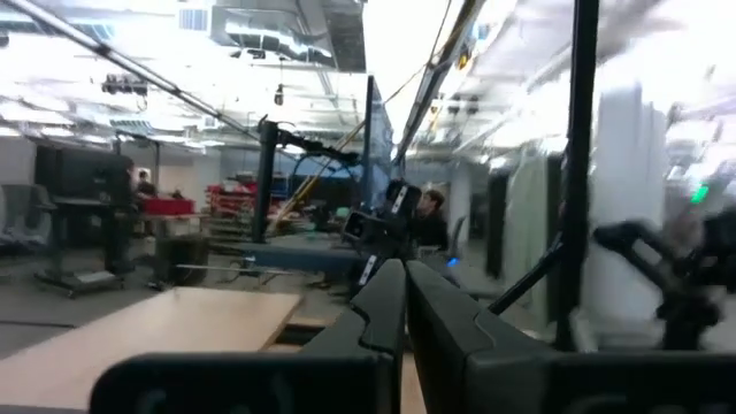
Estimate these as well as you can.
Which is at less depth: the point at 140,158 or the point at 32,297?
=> the point at 32,297
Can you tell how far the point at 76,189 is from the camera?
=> 3.18 metres
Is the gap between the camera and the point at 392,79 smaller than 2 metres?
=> no
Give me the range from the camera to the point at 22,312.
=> 2.47 metres
